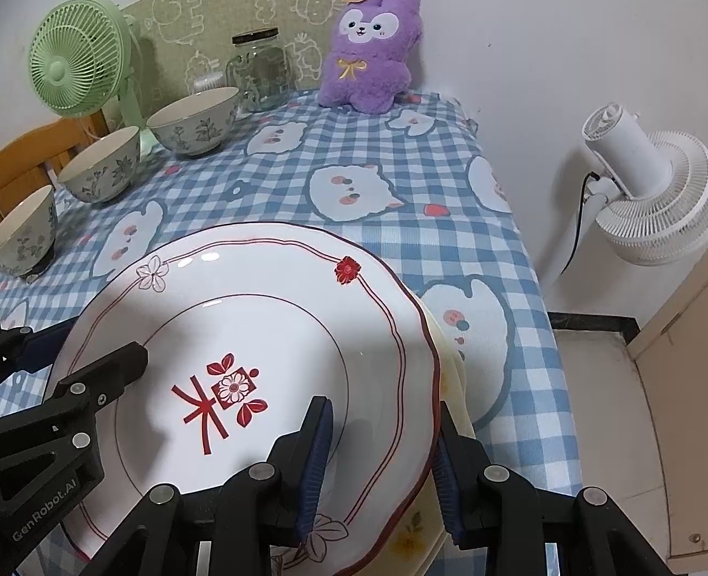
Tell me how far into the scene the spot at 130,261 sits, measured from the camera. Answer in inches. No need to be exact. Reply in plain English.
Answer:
In this image, the depth of the spot at 130,261 is roughly 10 inches.
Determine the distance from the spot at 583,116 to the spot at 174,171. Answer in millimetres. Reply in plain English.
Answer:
The vector from the spot at 583,116 to the spot at 174,171 has a length of 717 millimetres.
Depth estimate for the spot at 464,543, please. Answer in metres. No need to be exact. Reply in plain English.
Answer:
The distance between the lens and the spot at 464,543 is 0.06 metres.
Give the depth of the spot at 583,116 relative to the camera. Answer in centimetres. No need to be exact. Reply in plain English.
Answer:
The camera is separated from the spot at 583,116 by 49 centimetres.
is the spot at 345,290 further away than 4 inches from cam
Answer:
yes
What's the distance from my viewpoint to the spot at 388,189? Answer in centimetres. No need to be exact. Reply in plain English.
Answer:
The spot at 388,189 has a depth from the camera of 30 centimetres.
